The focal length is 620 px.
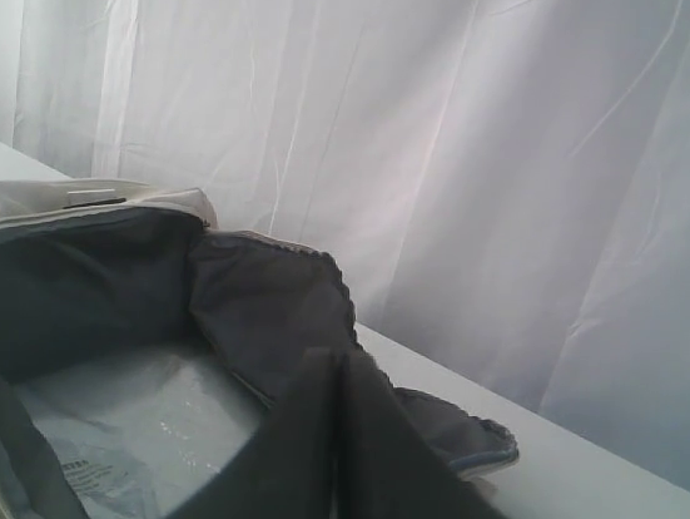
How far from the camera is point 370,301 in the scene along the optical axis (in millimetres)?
908

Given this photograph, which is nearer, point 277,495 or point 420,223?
point 277,495

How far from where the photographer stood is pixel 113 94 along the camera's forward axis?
3.354 feet

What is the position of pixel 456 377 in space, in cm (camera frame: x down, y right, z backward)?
(14.9, 14.0, -78.8)

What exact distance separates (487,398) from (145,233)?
47.1 centimetres

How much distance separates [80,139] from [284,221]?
0.425 meters

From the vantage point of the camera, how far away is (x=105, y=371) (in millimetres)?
487

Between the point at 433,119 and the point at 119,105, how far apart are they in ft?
1.796

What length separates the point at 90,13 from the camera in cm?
99.8

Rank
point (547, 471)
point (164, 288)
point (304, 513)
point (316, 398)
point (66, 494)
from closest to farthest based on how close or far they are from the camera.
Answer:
point (304, 513) → point (316, 398) → point (66, 494) → point (164, 288) → point (547, 471)

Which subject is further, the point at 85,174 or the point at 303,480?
the point at 85,174

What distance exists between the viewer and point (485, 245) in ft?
2.649

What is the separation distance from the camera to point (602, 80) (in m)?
0.696

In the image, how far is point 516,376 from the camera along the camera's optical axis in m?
0.839

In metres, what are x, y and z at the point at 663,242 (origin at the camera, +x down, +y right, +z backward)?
(-0.020, 0.363, -0.713)

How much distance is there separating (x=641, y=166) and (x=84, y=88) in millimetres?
874

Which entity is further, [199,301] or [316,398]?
[199,301]

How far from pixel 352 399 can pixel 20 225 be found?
0.402 meters

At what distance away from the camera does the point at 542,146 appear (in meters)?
0.741

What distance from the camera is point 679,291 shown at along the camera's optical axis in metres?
0.722

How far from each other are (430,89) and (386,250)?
0.229 metres

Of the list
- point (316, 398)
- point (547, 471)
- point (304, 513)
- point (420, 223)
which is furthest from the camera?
point (420, 223)

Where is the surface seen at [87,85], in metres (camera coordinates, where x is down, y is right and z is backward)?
(-0.296, -0.440, -1.043)
